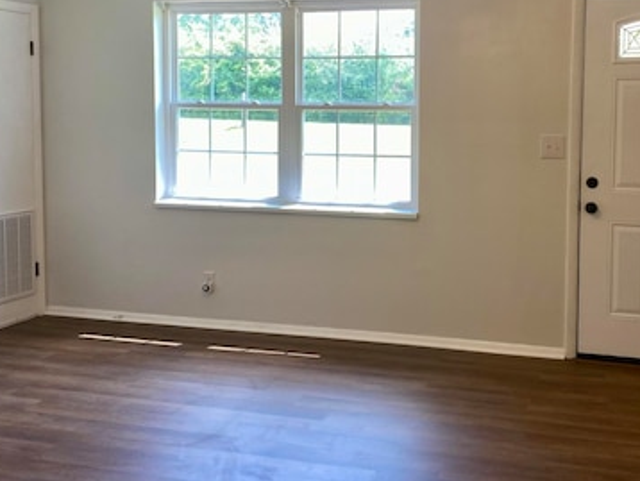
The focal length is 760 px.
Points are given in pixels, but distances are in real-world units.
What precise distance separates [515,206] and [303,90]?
4.88ft

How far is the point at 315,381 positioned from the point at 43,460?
1308mm

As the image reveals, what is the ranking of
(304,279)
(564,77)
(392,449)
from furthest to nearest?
(304,279) > (564,77) > (392,449)

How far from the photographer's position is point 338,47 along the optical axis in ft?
14.9

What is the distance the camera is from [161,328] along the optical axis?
501 cm

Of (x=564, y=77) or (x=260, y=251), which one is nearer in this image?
(x=564, y=77)

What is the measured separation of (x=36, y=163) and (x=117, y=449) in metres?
2.60

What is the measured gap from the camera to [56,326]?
5.09m

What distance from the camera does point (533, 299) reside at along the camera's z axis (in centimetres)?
425

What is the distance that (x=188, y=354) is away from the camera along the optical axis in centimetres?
445

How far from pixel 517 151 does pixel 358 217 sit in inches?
40.5

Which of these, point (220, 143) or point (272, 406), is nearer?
point (272, 406)

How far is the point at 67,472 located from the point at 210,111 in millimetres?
2504

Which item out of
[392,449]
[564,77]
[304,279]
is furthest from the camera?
[304,279]

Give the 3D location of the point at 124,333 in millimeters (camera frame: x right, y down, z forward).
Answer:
(-1199, 567, 4911)

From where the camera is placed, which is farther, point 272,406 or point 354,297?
point 354,297

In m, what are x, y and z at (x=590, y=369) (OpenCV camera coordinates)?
(1.47, 0.70, 4.04)

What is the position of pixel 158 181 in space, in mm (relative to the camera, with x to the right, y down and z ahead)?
(-1032, -387, 5007)

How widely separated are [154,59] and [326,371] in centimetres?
228

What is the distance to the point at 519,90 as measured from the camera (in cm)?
409

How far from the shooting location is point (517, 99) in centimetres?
411

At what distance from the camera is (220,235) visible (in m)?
4.90

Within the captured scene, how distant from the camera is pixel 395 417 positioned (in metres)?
3.48
